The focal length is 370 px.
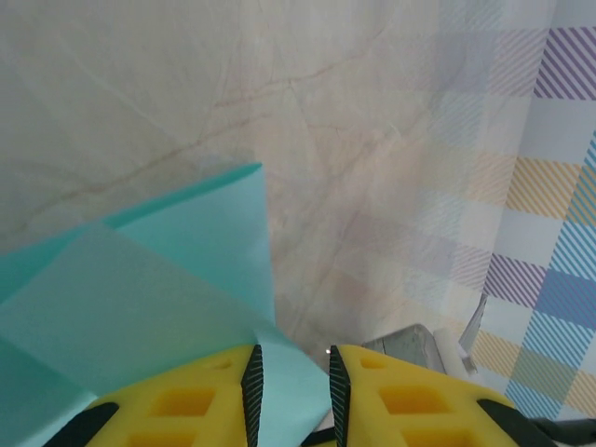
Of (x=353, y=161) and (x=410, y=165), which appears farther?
(x=410, y=165)

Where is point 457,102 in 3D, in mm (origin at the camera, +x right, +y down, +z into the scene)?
(108, -80, 237)

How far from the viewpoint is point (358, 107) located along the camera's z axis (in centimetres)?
14.3

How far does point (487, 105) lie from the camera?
0.301m

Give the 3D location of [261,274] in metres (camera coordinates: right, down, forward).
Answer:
(-0.010, 0.016, 0.121)

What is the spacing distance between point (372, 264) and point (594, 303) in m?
0.586

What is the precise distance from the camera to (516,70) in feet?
1.150

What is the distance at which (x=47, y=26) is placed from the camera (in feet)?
0.198

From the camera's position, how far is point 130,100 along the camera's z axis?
0.074 metres

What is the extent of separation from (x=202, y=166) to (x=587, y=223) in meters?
0.646

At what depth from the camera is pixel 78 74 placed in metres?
0.066

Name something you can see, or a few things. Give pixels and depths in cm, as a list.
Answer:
- paper [168,298]: 7.9 cm

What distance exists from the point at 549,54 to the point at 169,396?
63.1cm

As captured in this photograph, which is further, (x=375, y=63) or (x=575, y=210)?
(x=575, y=210)

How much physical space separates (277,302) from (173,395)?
0.229 feet

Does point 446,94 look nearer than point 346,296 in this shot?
No

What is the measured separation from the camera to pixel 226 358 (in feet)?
0.262

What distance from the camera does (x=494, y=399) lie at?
0.062 metres
